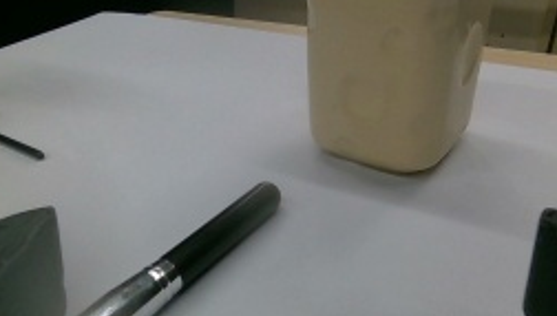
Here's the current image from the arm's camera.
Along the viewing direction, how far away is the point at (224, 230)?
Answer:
~0.224 metres
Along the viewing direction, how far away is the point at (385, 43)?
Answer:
~0.240 metres
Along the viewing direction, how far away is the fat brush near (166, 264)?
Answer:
~0.203 metres
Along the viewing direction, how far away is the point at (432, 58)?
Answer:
~0.237 metres
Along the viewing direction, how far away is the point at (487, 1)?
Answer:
~0.261 metres
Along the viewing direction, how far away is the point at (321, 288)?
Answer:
~0.207 metres
